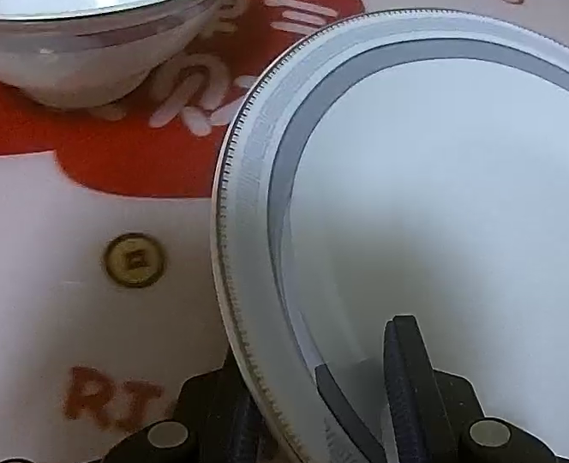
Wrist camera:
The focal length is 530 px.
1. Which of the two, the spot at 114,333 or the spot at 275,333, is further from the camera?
The spot at 114,333 is more distant.
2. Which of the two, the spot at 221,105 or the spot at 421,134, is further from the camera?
The spot at 221,105 is more distant.
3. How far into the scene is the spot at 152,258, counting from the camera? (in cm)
Depth: 14.8 cm.
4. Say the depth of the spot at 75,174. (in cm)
Estimated at 15.6 cm.
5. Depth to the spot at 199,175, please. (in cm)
I'd estimate 16.4 cm.
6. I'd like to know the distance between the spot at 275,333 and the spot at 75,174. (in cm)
Around 8.9 cm.
